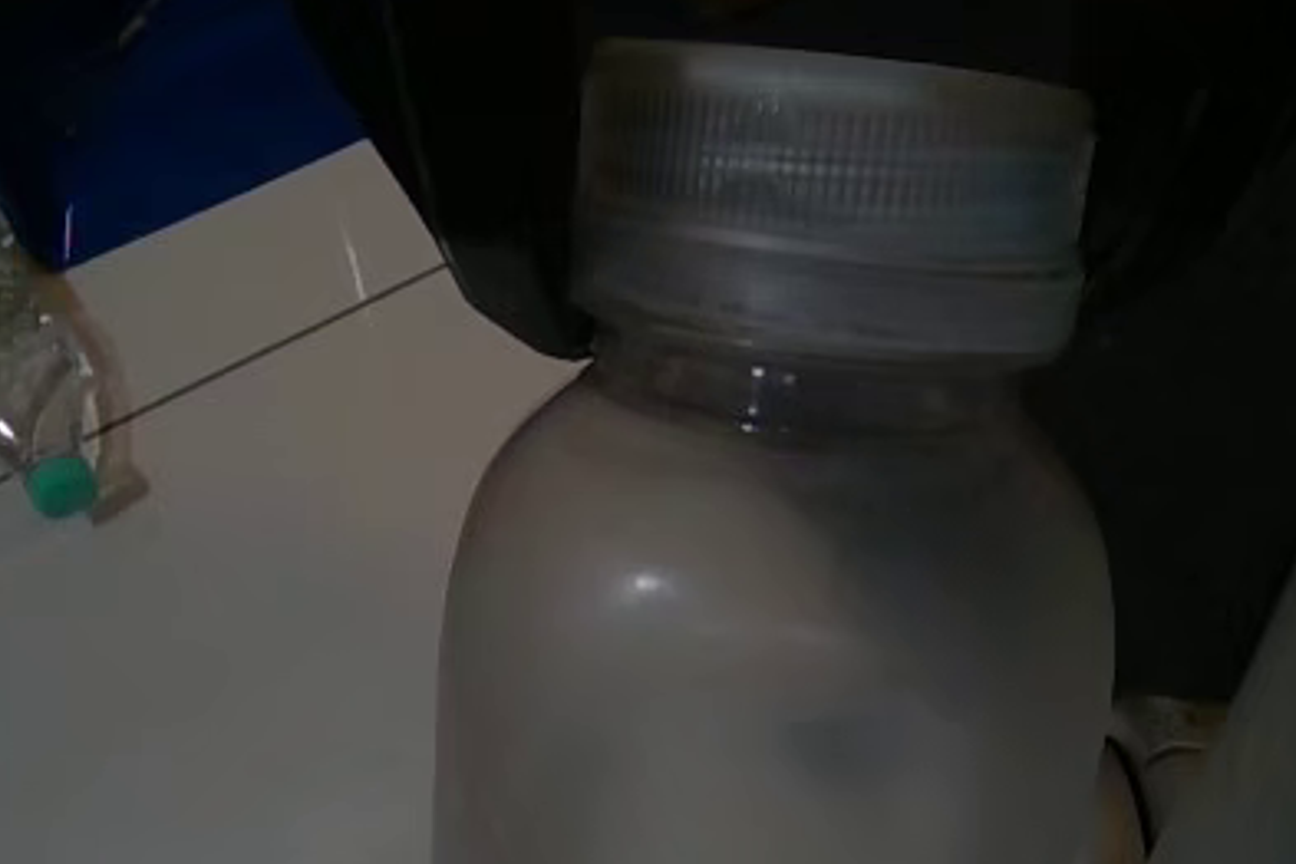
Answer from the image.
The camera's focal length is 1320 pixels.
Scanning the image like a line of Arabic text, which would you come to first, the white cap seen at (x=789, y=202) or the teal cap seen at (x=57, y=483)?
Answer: The white cap.
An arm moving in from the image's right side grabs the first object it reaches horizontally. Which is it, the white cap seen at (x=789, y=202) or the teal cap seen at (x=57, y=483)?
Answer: The white cap.
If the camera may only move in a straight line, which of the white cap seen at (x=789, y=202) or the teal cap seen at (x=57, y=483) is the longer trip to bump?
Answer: The teal cap.
